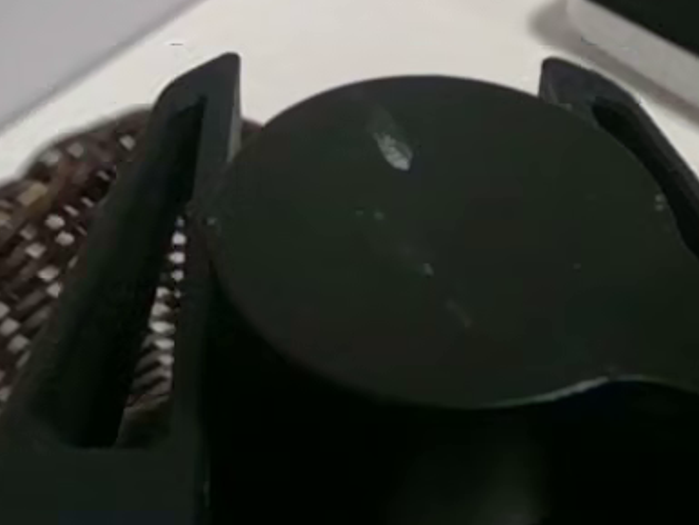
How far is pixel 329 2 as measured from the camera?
496 mm

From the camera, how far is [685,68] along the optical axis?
17.52 inches

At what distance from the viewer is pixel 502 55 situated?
477mm

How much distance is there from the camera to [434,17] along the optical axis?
491mm

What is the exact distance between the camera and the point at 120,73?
461 millimetres

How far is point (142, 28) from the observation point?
1.528 ft

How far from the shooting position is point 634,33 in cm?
45.2
